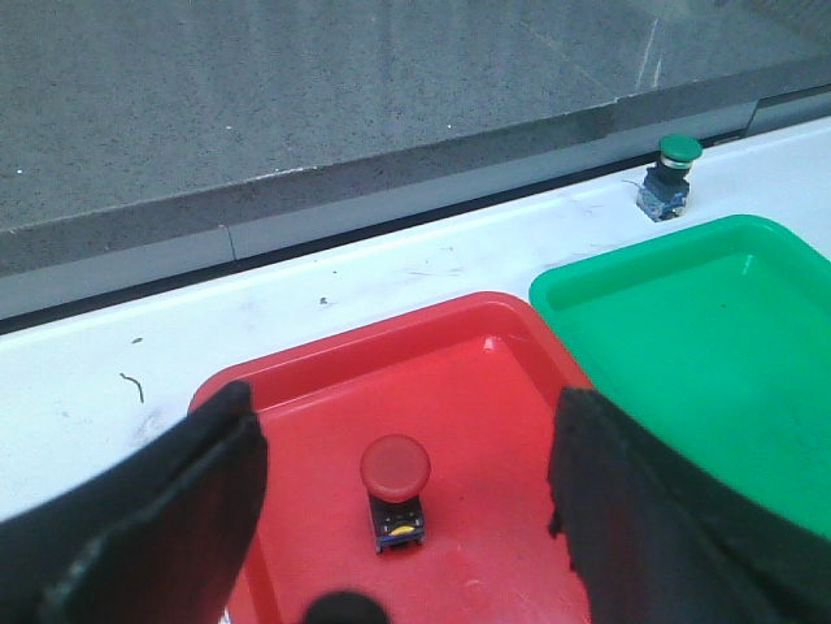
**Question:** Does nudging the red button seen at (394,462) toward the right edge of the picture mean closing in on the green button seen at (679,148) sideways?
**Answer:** yes

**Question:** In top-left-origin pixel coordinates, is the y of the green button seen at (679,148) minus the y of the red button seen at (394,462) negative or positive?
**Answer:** negative

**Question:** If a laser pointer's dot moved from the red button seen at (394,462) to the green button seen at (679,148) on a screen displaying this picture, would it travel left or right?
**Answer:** right

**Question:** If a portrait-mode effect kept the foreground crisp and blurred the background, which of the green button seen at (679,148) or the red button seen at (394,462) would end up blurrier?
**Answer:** the green button

